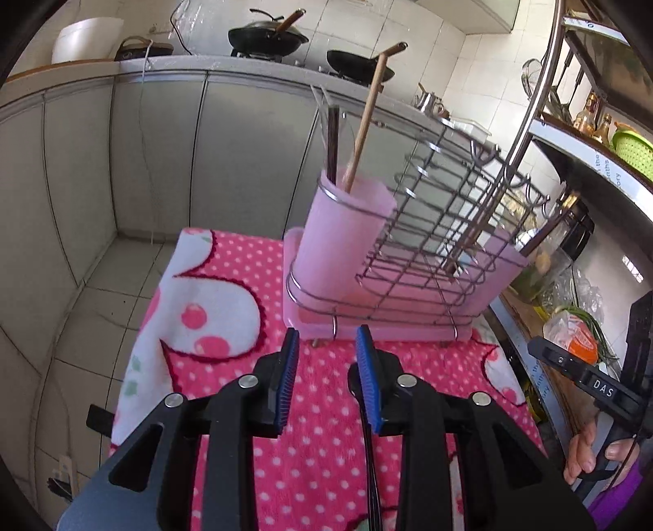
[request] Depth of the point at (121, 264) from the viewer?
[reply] 76.3 centimeters.
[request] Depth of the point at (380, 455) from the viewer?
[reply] 18.3 centimeters.
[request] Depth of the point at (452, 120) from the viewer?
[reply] 92.5 centimeters.
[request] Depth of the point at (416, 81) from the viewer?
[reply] 108.9 centimeters.
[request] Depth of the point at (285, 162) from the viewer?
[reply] 81.2 centimeters.
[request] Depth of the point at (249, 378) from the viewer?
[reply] 7.7 centimeters.
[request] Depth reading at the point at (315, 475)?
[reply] 15.4 centimeters.
